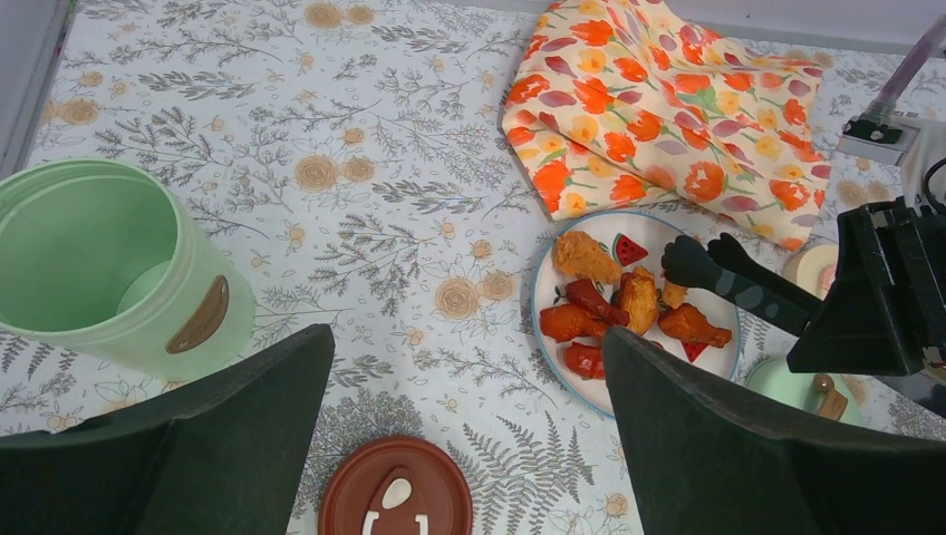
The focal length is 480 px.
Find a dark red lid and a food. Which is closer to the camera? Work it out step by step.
Dark red lid: at (398, 457), depth ≈ 36.9 cm
Food: at (579, 259), depth ≈ 42.8 cm
Compare the depths: 36.9 < 42.8
Closer to the camera: dark red lid
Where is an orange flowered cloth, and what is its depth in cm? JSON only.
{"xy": [655, 116], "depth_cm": 48.1}
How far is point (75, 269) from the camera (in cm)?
32.5
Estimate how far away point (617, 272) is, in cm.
44.3
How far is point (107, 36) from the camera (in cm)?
47.4
